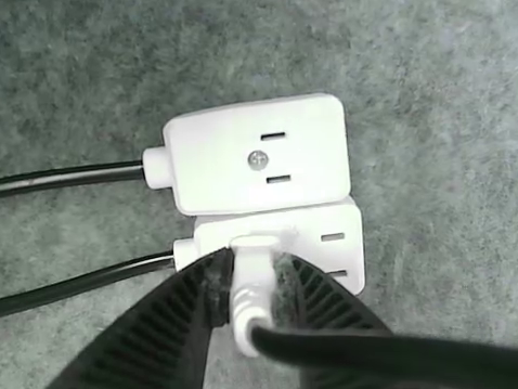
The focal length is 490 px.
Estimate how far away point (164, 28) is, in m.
0.158
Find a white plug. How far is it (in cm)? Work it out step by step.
Position in the image: (270, 155)
Edges: (144, 170), (346, 145)
Span in pixels = sqrt((346 - 144)^2 + (170 - 145)^2) = 204 px
Physical span ≈ 6.4 cm
Distance = focal length * physical span / span in pixels = 490 * 6.4 / 204 = 15.4 cm
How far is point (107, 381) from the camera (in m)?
0.084
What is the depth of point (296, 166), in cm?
15.4
